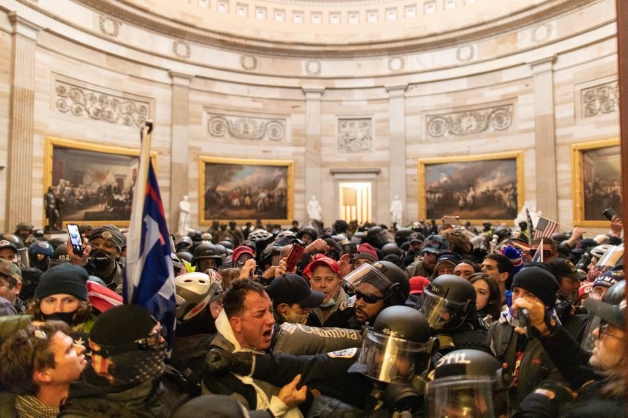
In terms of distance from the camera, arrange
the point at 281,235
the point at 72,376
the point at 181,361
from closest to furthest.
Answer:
1. the point at 72,376
2. the point at 181,361
3. the point at 281,235

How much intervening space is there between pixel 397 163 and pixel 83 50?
1488cm

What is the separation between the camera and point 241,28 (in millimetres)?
23906

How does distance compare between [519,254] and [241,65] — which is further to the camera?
[241,65]

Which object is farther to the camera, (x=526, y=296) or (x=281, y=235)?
(x=281, y=235)

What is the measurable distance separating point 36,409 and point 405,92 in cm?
2319

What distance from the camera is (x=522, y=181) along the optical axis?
67.3 feet

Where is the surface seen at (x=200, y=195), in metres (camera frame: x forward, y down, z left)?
(22.03, -0.62, 5.32)

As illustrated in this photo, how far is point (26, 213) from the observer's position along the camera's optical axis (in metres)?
16.0

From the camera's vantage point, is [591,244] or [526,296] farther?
[591,244]

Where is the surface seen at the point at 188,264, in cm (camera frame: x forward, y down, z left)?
(632, 75, 169)

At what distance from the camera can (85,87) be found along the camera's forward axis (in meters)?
18.7

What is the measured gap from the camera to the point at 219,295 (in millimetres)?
3818

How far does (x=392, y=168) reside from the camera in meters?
23.9

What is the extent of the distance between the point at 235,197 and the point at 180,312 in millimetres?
19592

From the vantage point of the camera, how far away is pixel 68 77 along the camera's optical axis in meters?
18.0

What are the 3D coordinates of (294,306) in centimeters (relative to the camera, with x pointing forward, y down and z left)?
(370, 77, 16)

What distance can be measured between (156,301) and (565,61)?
20.9 metres

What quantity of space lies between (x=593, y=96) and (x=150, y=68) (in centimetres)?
1846

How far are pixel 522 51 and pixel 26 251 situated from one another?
67.1ft

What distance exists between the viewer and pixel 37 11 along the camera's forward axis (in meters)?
16.6

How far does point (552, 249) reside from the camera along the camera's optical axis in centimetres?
680

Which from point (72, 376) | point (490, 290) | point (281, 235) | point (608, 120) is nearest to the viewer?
point (72, 376)
